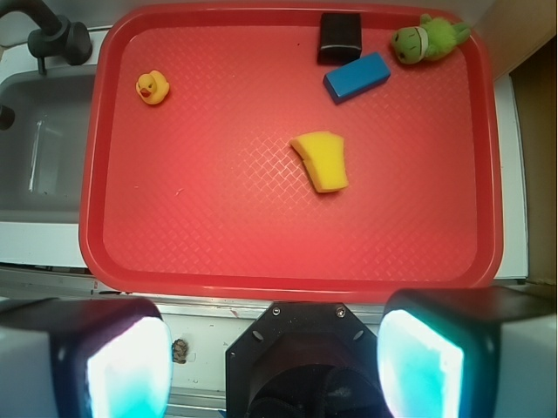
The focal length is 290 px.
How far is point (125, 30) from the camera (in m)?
0.30
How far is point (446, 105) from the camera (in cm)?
28.5
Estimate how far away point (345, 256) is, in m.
0.28
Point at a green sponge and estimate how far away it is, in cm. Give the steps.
Pixel: (431, 40)
Endpoints: (397, 58), (452, 24)
Span in pixels = sqrt((452 - 397)**2 + (58 - 24)**2) = 65 px
True span ~ 6.3 cm
Distance from the camera = focal length * true span / span in pixels = 290 * 6.3 / 65 = 28.1 cm
